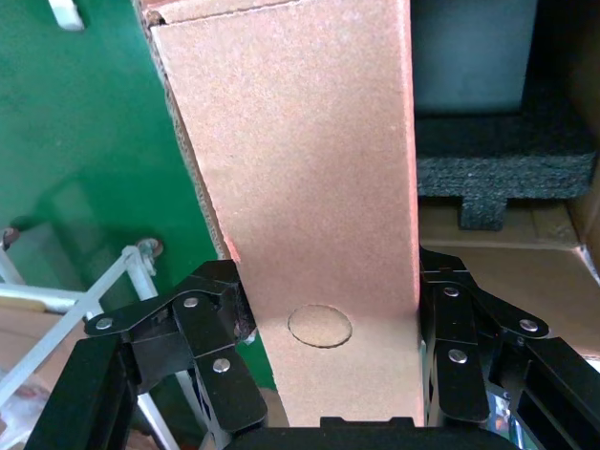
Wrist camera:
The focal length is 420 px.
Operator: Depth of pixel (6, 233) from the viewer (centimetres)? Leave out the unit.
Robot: 154.5
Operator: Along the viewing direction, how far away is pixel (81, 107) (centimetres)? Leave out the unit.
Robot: 117.7
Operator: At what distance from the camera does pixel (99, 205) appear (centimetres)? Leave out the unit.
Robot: 140.3
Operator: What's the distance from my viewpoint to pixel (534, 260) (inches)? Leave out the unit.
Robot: 14.3
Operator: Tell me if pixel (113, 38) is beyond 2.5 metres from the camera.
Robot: No.
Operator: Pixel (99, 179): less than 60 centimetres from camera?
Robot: No.
